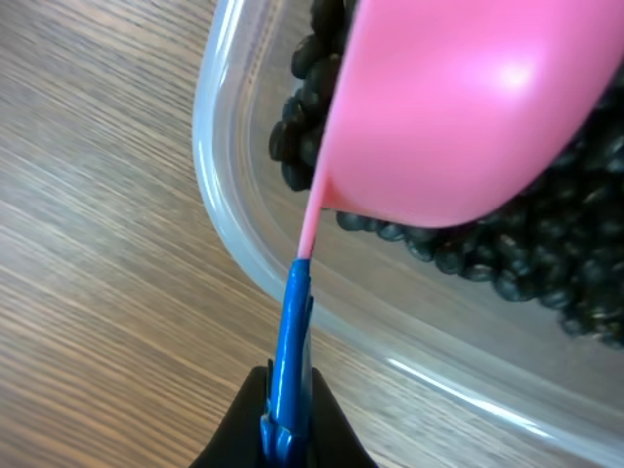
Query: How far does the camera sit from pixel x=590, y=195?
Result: It's about 12.0 cm away.
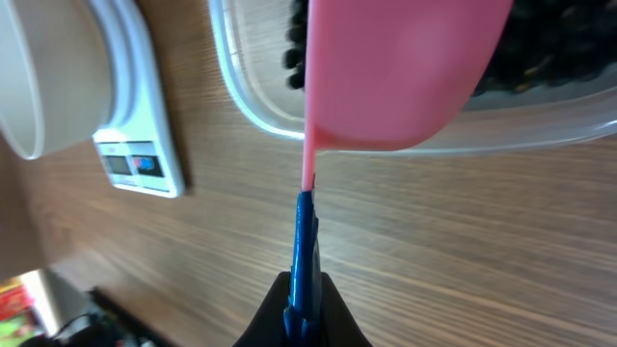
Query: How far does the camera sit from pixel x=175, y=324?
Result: It's about 44.6 cm away.
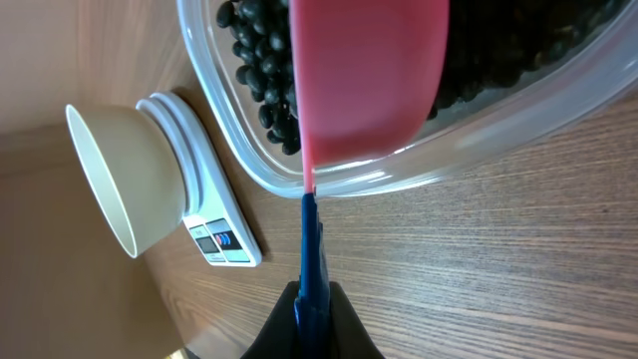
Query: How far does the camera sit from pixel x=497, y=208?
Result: It's about 14.8 cm away.
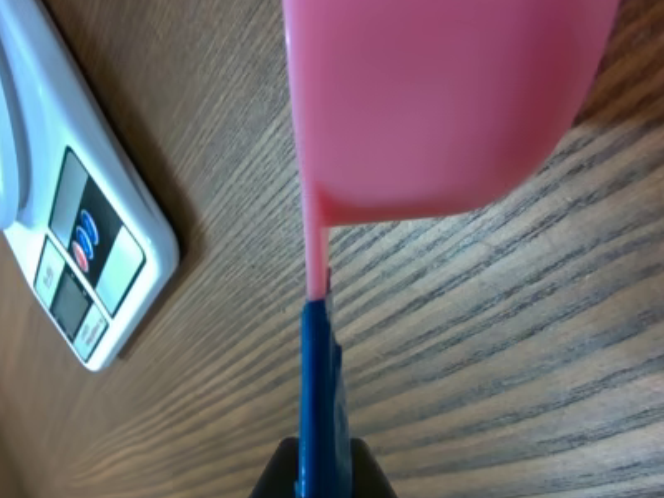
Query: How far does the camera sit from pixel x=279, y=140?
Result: It's about 15.6 cm away.
